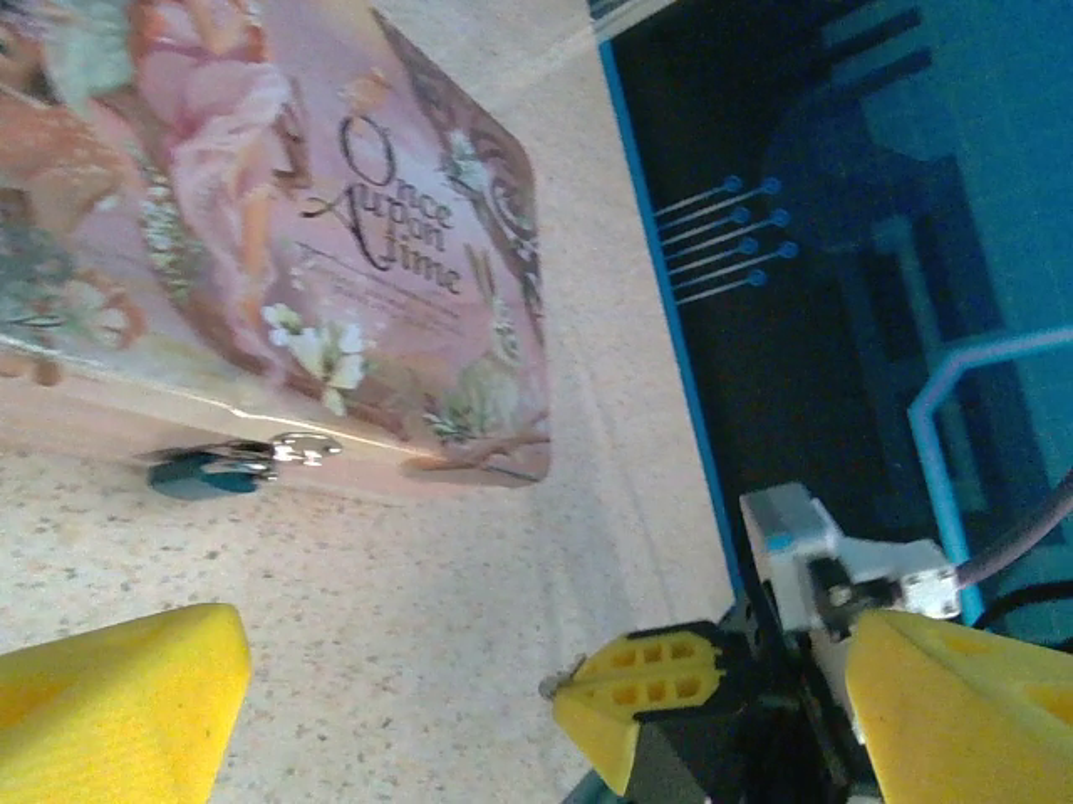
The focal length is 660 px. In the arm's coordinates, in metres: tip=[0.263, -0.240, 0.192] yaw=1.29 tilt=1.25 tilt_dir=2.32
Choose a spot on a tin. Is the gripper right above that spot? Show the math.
Tin: at (334, 252)
Going straight down, the gripper lands at: (16, 681)
Error right in the picture ≈ 0.018 m
Error up in the picture ≈ 0.127 m
Picture right, in the arm's axes = (cos(yaw), sin(yaw)) = (cos(1.29), sin(1.29)) = (0.277, 0.961)
Picture up, in the arm's axes = (-sin(yaw), cos(yaw)) = (-0.961, 0.277)
Move = error right · picture right + error up · picture up = 0.018 · (0.277, 0.961) + 0.127 · (-0.961, 0.277) = (-0.117, 0.052) m
Target = tip + move = (0.263, -0.240) + (-0.117, 0.052) = (0.146, -0.188) m
Length of the move = √((-0.117)² + 0.052²) = 0.128 m
Lined up (within 0.02 m)? 0.128 ≥ 0.02, so no
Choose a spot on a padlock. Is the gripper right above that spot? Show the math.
Padlock: at (228, 471)
Going straight down, the gripper lands at: (16, 681)
Error right in the picture ≈ 0.021 m
Error up in the picture ≈ 0.060 m
Picture right, in the arm's axes = (cos(yaw), sin(yaw)) = (cos(1.29), sin(1.29)) = (0.277, 0.961)
Picture up, in the arm's axes = (-sin(yaw), cos(yaw)) = (-0.961, 0.277)
Move = error right · picture right + error up · picture up = 0.021 · (0.277, 0.961) + 0.060 · (-0.961, 0.277) = (-0.052, 0.037) m
Target = tip + move = (0.263, -0.240) + (-0.052, 0.037) = (0.211, -0.203) m
Length of the move = √((-0.052)² + 0.037²) = 0.064 m
Lined up (within 0.02 m)? 0.064 ≥ 0.02, so no
